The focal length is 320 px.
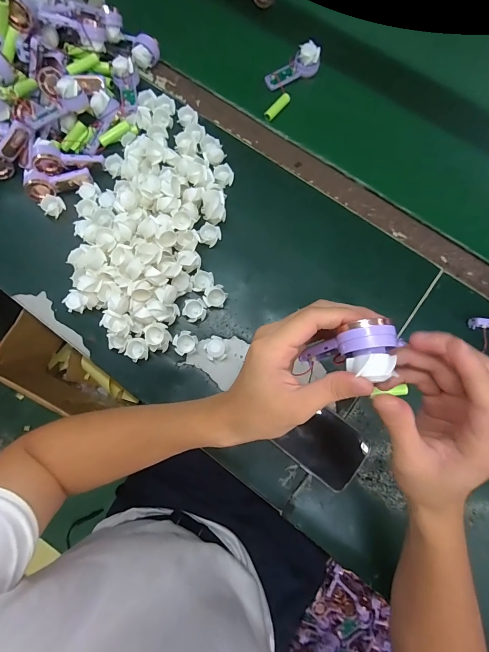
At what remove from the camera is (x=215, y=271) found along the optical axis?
0.46 metres

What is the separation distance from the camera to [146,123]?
485 mm

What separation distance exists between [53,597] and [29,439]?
0.478 ft

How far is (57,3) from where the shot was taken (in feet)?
1.54

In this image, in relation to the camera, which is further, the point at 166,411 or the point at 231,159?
the point at 231,159

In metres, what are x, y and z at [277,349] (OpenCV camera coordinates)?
(0.023, 0.016, 0.223)

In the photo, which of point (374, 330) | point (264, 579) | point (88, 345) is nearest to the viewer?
point (374, 330)

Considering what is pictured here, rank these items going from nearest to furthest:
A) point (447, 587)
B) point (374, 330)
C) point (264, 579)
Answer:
point (374, 330)
point (447, 587)
point (264, 579)

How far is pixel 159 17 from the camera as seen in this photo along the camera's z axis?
2.025 ft

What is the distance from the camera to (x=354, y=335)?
0.720ft

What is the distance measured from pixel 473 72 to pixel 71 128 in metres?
1.02

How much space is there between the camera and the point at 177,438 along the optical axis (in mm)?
306

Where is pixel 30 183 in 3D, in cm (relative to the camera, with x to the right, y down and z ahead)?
(-30.0, -19.9, 45.5)

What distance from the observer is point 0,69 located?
1.424ft

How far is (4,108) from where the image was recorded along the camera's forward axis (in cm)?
45.4

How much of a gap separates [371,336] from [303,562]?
1.577 feet

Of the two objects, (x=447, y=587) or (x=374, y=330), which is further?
(x=447, y=587)

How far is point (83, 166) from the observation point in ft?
1.54

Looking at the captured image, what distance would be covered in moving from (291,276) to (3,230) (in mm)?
433

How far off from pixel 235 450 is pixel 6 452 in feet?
0.83

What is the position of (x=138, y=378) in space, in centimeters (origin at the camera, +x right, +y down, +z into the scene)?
(-14.2, 7.1, 43.4)

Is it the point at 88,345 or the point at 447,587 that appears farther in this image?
the point at 88,345

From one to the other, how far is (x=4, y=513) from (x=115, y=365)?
0.21 metres
